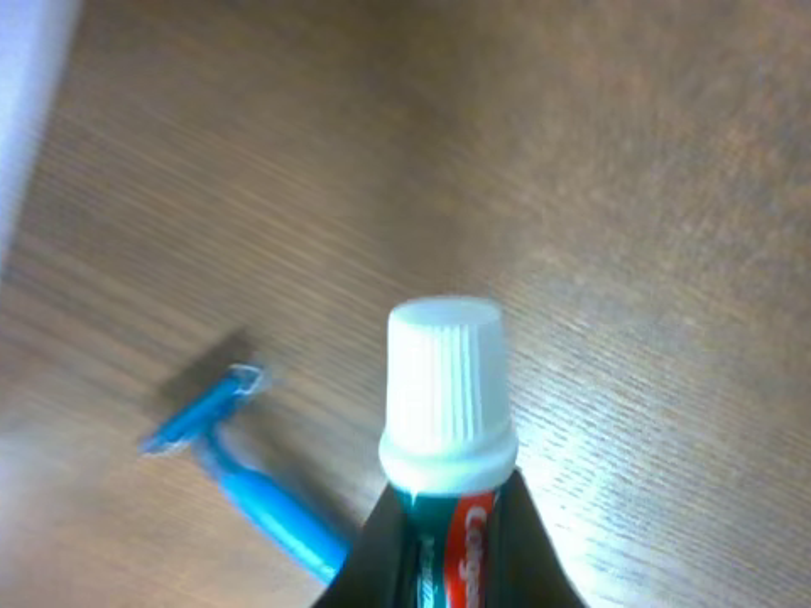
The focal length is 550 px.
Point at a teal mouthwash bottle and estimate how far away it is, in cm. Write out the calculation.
Location: (446, 450)
Edges: (381, 452), (516, 452)
Span in pixels = 516 − 381 = 135 px
Physical span ≈ 2.0 cm
Depth = focal length × physical span / span in pixels = 550 × 2.0 / 135 = 8.1 cm
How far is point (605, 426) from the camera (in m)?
0.160
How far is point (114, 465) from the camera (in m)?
0.174
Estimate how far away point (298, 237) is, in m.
0.147
